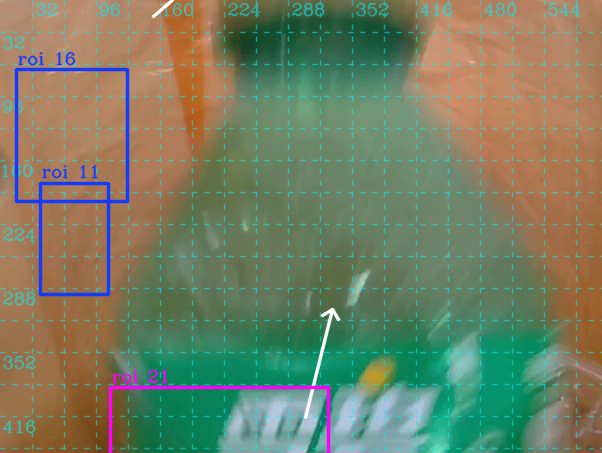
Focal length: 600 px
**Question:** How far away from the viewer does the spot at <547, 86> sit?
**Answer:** 154 millimetres.

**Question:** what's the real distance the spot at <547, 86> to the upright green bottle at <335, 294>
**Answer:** 107 millimetres.

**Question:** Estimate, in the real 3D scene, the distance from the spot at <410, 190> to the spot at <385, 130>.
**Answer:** 11 millimetres.

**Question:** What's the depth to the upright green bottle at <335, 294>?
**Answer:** 77 millimetres.

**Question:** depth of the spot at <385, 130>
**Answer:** 90 millimetres.

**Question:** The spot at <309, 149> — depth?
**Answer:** 87 millimetres.

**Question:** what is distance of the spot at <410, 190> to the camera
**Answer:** 84 millimetres.

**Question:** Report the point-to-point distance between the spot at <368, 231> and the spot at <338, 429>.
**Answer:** 26 millimetres.

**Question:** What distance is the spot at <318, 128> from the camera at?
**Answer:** 89 millimetres.

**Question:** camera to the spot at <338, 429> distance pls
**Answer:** 72 millimetres.

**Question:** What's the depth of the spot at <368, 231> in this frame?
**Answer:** 80 millimetres.

